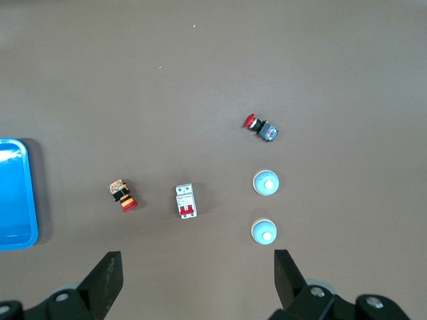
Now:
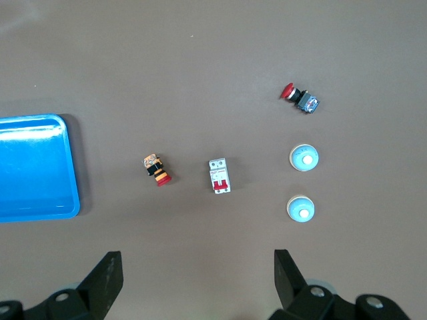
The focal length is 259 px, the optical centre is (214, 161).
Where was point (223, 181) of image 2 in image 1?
[190, 206]
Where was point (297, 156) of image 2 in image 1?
[259, 181]
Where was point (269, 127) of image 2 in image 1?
[233, 153]
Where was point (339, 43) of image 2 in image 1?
[294, 80]
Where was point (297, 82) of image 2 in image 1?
[258, 113]
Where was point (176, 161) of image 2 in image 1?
[143, 187]
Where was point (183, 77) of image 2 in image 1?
[151, 105]
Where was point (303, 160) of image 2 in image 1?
[265, 185]
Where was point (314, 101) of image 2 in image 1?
[274, 130]
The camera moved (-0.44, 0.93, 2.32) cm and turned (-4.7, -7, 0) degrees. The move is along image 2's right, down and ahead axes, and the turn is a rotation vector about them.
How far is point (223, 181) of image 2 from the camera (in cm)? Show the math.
Same point in image 1: (190, 206)
Lens distortion: small
Corrected for the turn = (190, 206) rotated by (4.7, 7, 0) degrees = (222, 184)
Parallax in y = 184 − 181 = 3 px, too small to triangulate
Depth by eye ≈ 57.2 cm
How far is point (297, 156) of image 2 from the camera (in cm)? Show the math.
Same point in image 1: (259, 181)
Lens distortion: small
Corrected for the turn = (259, 181) rotated by (4.7, 7, 0) degrees = (292, 160)
Parallax in x = 292 − 297 = -5 px, too small to triangulate
Depth by eye ≈ 58.6 cm
